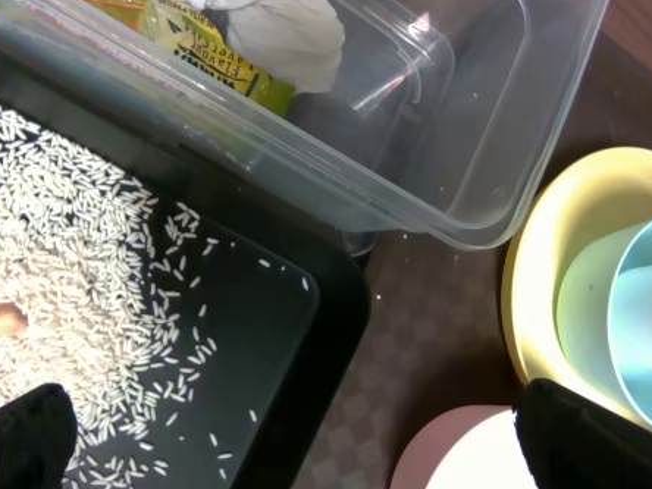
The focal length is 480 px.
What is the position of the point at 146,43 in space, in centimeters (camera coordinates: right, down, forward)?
(-5.3, -6.0, 13.7)

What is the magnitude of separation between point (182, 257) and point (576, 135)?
0.834 feet

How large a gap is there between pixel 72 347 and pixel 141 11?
152mm

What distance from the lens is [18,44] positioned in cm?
19.2

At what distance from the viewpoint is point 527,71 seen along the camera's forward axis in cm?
20.2

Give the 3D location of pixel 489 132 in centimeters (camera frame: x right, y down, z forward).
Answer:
(6.8, -4.7, 20.4)

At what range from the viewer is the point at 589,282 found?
10.63 inches

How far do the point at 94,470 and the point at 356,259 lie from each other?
15.6 centimetres

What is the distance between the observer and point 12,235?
196mm

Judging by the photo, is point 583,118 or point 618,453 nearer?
point 618,453

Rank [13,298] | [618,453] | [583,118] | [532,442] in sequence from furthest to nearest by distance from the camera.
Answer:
[583,118] → [13,298] → [532,442] → [618,453]

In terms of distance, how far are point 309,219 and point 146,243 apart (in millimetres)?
79

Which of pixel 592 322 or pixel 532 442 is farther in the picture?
pixel 592 322

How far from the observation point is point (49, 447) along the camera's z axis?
0.257ft

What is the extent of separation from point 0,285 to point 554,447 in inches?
8.23

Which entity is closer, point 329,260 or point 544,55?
point 544,55

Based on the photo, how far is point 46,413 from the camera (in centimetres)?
7.7

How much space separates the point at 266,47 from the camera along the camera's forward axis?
0.696 ft

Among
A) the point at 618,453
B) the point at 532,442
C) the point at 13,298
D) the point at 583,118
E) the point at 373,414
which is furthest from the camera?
the point at 583,118

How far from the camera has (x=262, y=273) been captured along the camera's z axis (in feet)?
0.769

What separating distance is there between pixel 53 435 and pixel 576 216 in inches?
11.56

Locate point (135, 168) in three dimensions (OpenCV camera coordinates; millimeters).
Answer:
(-89, -36, 215)

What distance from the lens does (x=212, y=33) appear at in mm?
209
